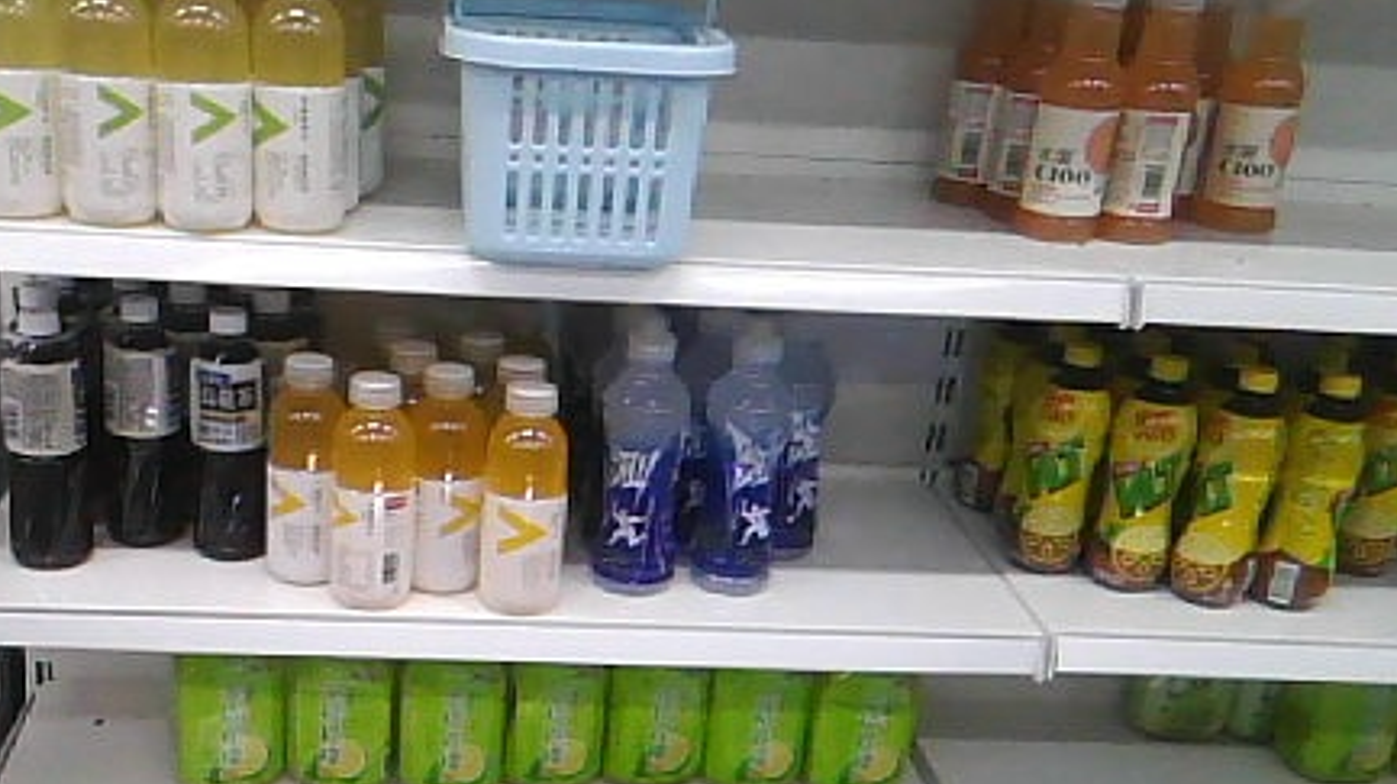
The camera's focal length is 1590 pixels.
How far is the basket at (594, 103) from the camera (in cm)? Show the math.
Actual size ≈ 16.5 cm
Opposite edges: (463, 98), (708, 108)
Size in the image = √((708 - 463)² + (108 - 98)²) = 245 px
Distance = focal length · actual size / size in the image = 1590 · 16.5 / 245 = 107.1 cm
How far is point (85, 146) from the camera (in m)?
1.098
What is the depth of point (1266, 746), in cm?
166.6
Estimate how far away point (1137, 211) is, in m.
1.284
